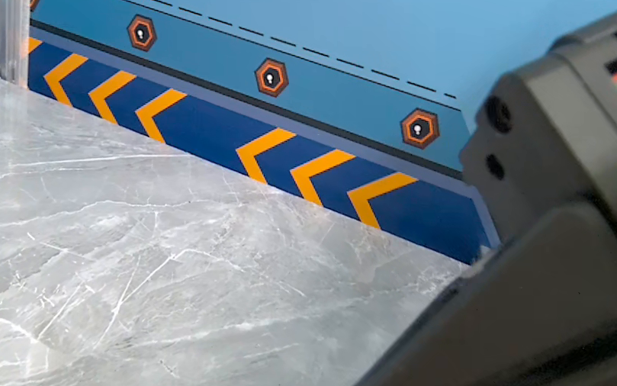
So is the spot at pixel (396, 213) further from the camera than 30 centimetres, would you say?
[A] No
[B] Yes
[B] Yes

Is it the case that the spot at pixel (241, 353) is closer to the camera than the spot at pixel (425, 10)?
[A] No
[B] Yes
[B] Yes

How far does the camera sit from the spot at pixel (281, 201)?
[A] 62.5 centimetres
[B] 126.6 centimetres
[A] 62.5 centimetres

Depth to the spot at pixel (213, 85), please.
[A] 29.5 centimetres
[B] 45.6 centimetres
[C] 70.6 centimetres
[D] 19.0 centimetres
[C] 70.6 centimetres

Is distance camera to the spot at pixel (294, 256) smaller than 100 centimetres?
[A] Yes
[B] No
[A] Yes

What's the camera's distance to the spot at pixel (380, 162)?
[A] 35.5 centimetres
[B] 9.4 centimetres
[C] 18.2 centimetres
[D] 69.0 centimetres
[D] 69.0 centimetres

